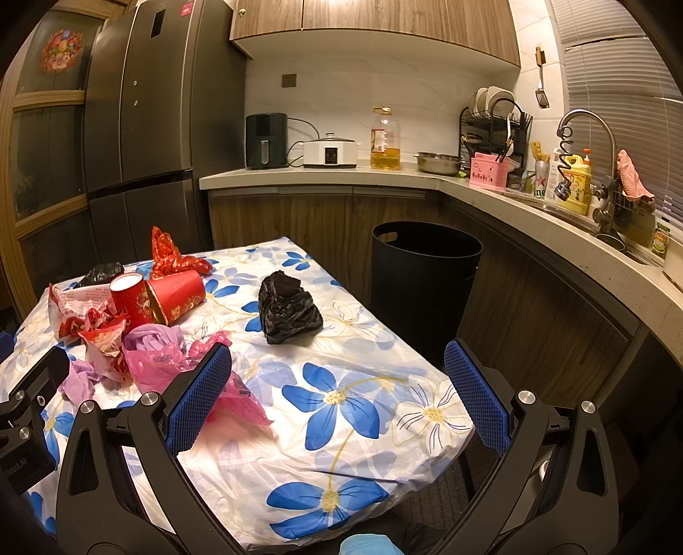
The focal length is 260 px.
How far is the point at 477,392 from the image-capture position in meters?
0.077

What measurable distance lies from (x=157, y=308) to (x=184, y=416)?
0.957ft

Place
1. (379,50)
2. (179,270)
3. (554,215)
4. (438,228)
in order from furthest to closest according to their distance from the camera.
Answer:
(379,50), (554,215), (438,228), (179,270)

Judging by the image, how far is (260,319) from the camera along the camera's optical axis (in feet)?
1.137

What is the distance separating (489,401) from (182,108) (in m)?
1.095

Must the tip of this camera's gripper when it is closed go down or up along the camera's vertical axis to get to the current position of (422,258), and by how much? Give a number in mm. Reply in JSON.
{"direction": "up", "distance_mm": 58}

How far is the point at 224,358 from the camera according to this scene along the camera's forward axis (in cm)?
10.0

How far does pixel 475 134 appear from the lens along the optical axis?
1223mm

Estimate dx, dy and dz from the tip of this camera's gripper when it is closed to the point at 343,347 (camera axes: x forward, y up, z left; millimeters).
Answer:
(181, -56, -5)

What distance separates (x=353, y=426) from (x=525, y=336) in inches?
17.35

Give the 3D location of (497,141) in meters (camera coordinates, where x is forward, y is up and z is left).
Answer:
(1.085, 0.709, -0.858)

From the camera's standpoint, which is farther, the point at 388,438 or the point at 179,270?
the point at 179,270

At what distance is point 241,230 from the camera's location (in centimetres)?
103.5

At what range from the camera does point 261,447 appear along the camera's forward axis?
18.9cm

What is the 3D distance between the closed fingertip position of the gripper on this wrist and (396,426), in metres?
0.153

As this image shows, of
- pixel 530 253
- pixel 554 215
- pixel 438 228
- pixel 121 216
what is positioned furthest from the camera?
pixel 121 216

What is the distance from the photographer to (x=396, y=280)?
43.9cm

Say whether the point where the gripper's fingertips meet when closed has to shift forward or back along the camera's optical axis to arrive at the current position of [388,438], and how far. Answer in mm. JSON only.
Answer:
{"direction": "forward", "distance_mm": 77}

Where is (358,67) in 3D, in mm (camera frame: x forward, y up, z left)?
(1158, 1186, -116)

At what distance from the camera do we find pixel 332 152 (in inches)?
43.45

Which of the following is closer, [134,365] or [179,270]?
[134,365]

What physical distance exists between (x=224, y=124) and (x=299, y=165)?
18.69 inches

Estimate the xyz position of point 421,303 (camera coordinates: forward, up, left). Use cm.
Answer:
(43.2, -5.5, -14.4)

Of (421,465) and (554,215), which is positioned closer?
(421,465)

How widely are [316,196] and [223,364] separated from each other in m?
0.938

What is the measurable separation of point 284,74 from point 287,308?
4.980 ft

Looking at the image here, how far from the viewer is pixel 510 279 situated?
51.4 cm
